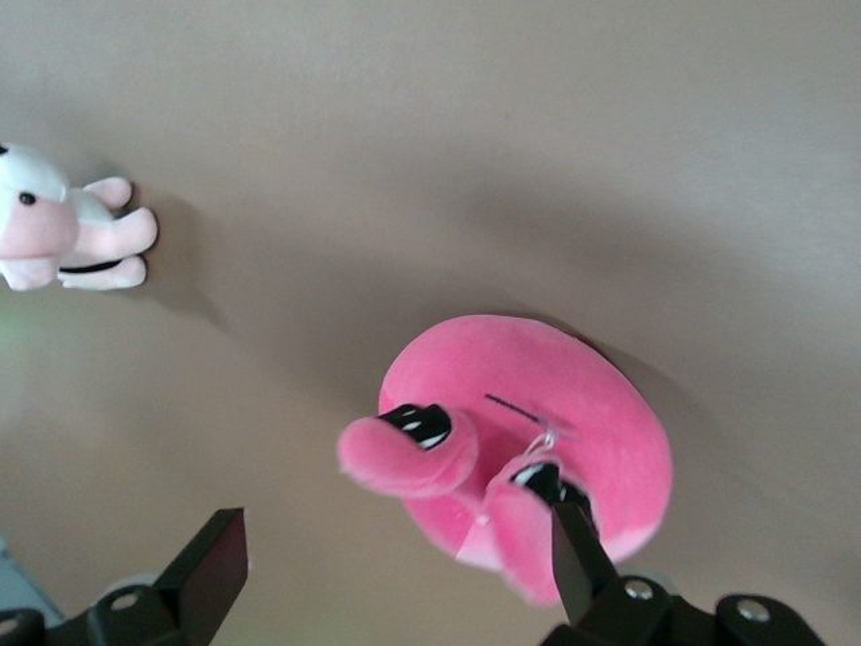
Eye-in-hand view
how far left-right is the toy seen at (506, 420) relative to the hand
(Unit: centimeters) right 4.7 centimeters
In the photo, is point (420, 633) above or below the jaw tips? below
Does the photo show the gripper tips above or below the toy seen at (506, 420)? below
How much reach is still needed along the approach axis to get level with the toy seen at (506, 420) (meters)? 0.089 meters
